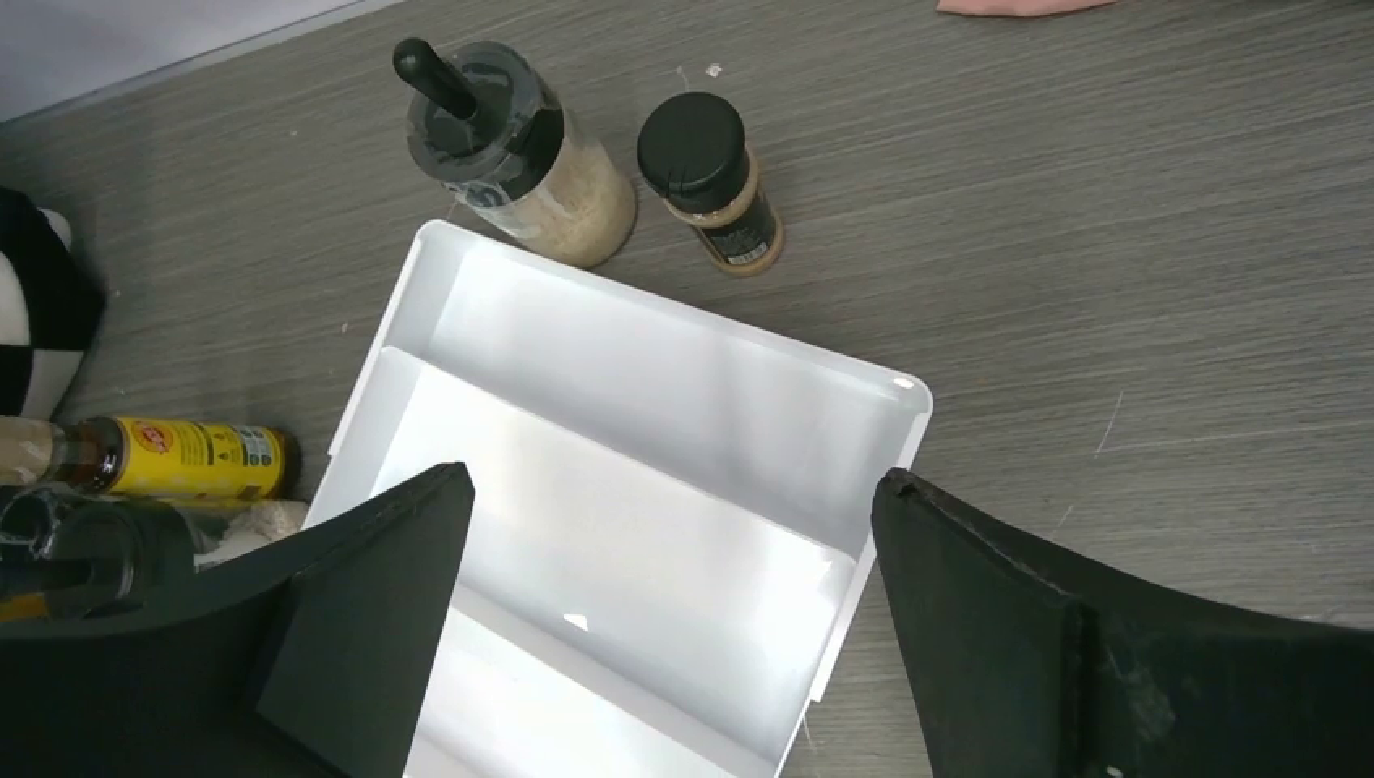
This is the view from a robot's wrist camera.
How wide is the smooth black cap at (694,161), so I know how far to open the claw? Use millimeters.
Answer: 40 millimeters.
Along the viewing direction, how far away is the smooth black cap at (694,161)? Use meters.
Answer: 0.253 meters.
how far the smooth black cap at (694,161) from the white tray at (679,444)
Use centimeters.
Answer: 14.3 centimeters.
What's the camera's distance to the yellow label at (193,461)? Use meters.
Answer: 0.352 meters.
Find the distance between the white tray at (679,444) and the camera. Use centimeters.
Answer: 34.6 centimeters.
